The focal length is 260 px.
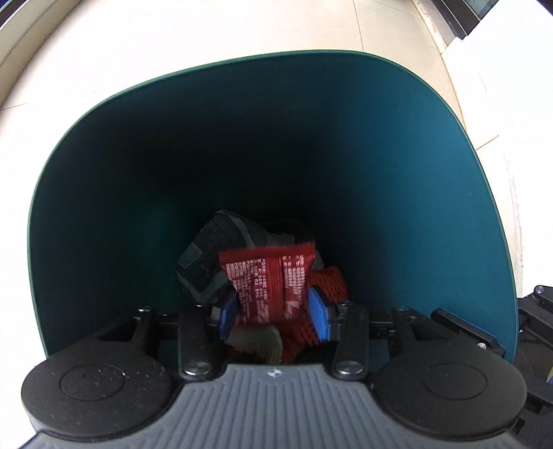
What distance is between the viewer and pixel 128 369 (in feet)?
0.171

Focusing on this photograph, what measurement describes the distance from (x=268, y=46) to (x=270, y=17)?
0.460ft

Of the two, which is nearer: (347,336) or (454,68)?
(347,336)

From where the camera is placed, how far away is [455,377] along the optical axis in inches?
1.83

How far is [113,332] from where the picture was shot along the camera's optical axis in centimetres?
7.2

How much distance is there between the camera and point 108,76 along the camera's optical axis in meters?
0.438

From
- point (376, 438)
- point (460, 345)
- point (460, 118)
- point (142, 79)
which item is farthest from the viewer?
point (460, 118)

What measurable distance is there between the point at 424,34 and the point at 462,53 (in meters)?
0.199

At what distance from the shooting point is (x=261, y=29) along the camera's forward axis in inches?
19.59

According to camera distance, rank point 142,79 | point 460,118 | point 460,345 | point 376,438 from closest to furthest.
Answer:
point 376,438, point 460,345, point 142,79, point 460,118

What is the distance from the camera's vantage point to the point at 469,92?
0.466m

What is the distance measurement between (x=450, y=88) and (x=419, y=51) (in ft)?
0.475

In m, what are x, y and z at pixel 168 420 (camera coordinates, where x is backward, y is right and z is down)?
(-0.039, -0.022, 0.040)

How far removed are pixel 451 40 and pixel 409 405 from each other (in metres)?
0.973

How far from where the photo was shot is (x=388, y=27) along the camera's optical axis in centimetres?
55.7

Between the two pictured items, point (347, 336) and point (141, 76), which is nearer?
point (347, 336)

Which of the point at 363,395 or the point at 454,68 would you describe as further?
the point at 454,68

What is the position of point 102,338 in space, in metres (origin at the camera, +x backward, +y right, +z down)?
(-0.067, -0.059, 0.038)

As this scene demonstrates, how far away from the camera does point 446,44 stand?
1.723 ft

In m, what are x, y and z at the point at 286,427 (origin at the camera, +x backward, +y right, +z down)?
(-0.041, 0.002, 0.041)

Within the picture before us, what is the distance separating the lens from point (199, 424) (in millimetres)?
40

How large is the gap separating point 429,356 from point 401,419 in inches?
1.01
